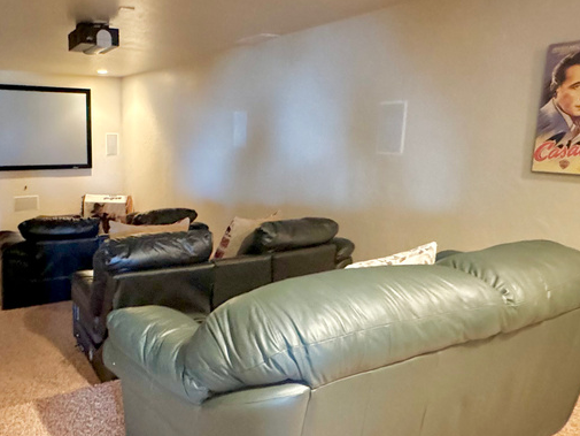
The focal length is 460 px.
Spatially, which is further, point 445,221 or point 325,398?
point 445,221

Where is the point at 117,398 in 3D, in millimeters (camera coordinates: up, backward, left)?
(-915, -2186, 881)

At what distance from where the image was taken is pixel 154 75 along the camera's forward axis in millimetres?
6076

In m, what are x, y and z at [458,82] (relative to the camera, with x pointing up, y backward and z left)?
(0.88, -3.39, -1.01)

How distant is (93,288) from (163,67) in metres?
4.30

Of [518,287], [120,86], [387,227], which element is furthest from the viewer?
[120,86]

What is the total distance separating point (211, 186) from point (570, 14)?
351 centimetres

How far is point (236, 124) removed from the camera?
502 cm

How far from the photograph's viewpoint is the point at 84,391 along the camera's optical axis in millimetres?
2209

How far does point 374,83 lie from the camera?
12.6 ft

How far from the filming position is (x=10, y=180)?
5.81 metres

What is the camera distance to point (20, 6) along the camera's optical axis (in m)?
2.89

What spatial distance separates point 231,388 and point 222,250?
1984 millimetres

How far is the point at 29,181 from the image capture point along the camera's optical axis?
5.99 m

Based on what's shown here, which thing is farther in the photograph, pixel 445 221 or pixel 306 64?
pixel 306 64

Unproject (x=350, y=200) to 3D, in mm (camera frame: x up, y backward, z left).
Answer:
(144, -4043, -423)

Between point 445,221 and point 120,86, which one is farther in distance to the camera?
point 120,86

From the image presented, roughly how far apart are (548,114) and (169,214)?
2.46m

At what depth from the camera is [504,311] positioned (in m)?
1.63

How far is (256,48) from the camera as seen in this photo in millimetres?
4712

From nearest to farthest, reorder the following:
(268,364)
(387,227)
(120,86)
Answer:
1. (268,364)
2. (387,227)
3. (120,86)

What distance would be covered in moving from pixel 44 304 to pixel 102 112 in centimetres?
405

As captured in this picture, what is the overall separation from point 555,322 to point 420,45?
2.24 meters
